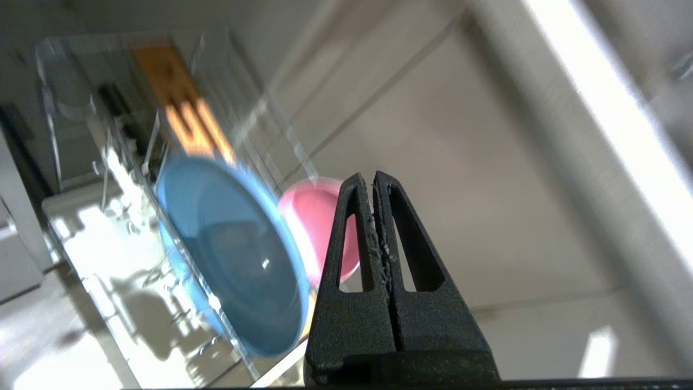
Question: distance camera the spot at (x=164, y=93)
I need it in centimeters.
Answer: 41.9

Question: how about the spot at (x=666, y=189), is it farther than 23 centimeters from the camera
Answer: yes

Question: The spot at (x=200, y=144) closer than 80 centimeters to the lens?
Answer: yes

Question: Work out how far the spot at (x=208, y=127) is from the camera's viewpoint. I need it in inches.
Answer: 16.8

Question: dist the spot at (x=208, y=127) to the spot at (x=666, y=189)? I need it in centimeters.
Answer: 46.0

